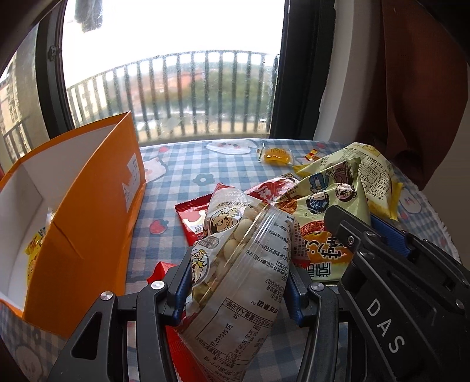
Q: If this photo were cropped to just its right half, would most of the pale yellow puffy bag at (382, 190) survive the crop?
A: yes
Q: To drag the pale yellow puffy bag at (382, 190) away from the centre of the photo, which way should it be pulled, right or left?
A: right
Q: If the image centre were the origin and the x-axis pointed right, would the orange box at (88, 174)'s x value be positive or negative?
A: negative
